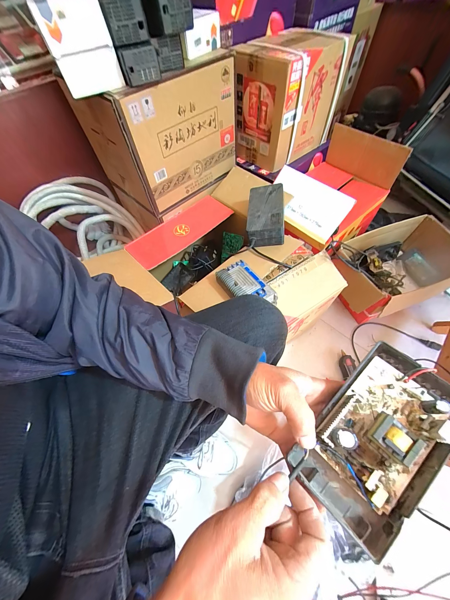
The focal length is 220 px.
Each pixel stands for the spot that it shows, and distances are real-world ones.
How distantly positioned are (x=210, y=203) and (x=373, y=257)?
642 mm

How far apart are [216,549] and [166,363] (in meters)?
0.159

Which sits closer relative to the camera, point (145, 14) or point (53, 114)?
point (145, 14)

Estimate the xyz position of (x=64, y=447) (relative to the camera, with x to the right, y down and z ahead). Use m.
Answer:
(-0.209, 0.193, 0.292)

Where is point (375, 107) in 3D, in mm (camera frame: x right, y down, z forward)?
(705, -903, 1052)

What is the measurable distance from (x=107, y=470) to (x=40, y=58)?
992mm

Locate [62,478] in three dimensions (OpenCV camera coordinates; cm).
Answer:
(-19.8, 21.8, 27.3)

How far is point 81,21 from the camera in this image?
0.410 meters

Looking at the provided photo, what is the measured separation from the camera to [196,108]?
610 millimetres

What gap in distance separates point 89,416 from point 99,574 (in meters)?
0.160

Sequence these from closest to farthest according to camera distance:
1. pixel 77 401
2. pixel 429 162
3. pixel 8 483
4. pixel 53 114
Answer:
1. pixel 8 483
2. pixel 77 401
3. pixel 53 114
4. pixel 429 162

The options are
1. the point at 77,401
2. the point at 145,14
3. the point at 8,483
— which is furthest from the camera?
the point at 145,14

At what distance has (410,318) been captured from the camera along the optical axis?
82.3 centimetres

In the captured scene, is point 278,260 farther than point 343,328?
No

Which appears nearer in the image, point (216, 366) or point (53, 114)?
point (216, 366)

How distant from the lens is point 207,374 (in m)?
0.260

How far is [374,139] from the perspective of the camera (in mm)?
723

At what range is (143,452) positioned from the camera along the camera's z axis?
292 mm

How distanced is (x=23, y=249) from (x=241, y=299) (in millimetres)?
260

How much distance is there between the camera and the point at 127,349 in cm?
26.6

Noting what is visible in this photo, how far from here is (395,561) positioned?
514 mm

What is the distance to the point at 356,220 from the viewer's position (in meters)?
0.746

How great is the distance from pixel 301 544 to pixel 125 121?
29.60 inches
